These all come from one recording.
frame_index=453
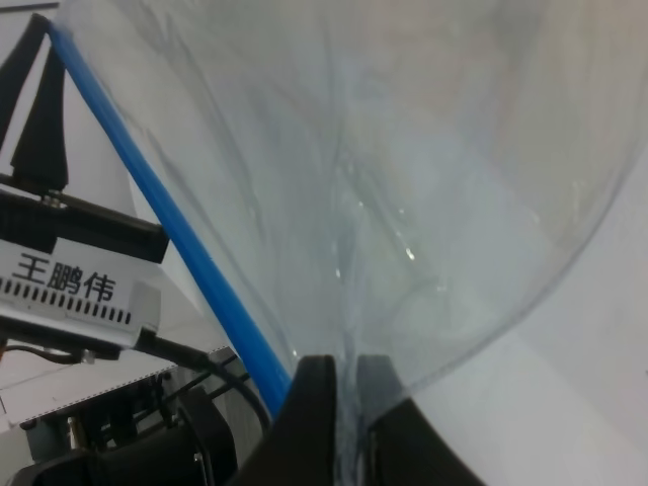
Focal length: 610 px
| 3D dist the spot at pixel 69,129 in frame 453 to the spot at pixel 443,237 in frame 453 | 71.8 centimetres |
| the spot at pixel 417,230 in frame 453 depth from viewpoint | 29.1 centimetres |
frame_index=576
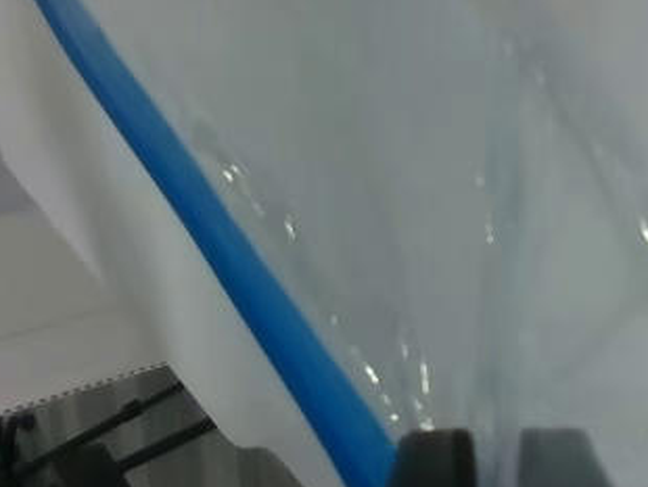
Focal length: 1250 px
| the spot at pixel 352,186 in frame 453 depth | 32.2 centimetres |
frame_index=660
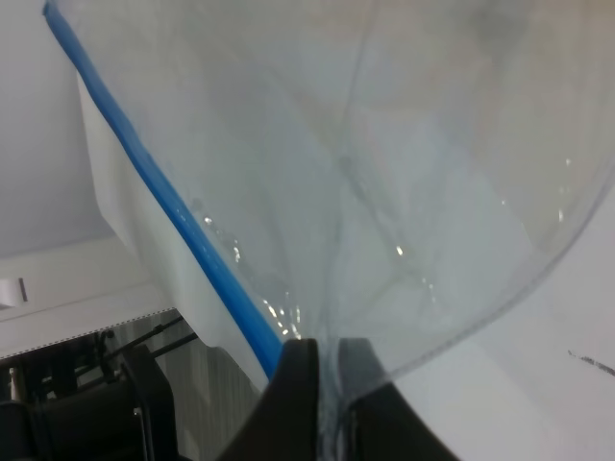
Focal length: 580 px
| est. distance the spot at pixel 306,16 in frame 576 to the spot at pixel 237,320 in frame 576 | 18.5 centimetres |
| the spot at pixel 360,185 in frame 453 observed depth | 31.8 centimetres |
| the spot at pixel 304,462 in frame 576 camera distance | 51.1 centimetres |
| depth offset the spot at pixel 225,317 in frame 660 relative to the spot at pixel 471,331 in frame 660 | 26.4 centimetres |
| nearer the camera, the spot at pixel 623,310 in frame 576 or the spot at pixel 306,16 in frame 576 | the spot at pixel 623,310 in frame 576 |
